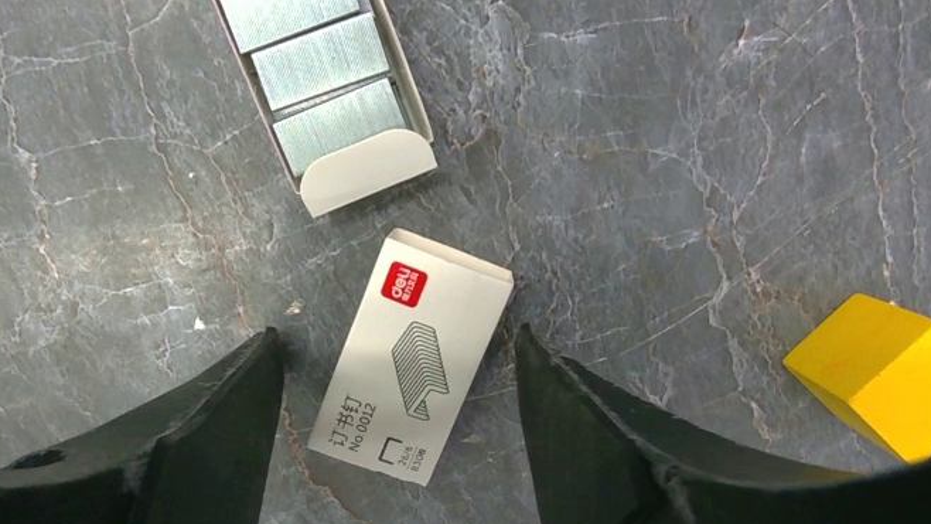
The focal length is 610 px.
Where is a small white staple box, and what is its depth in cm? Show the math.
Pixel: (439, 292)
Opposite edges: (348, 335), (472, 383)
Span in the image = sqrt((472 - 348)**2 + (383 - 335)**2) = 133 px
Actual span ~ 3.0 cm
Depth = focal length * actual span / span in the image = 610 * 3.0 / 133 = 13.8 cm
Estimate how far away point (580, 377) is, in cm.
10.9
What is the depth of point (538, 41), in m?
0.137
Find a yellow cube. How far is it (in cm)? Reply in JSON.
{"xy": [885, 366], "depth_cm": 13.1}
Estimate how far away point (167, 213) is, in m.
0.145
